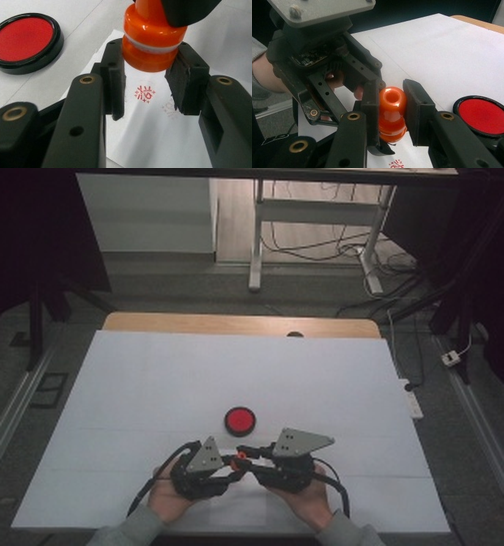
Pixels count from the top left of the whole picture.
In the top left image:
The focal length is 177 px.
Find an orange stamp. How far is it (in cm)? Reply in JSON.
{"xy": [150, 42], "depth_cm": 7.1}
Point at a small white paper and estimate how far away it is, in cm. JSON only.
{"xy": [153, 135], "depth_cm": 13.1}
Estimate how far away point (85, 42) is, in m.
0.18
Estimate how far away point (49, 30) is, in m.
0.17
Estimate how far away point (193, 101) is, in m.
0.07
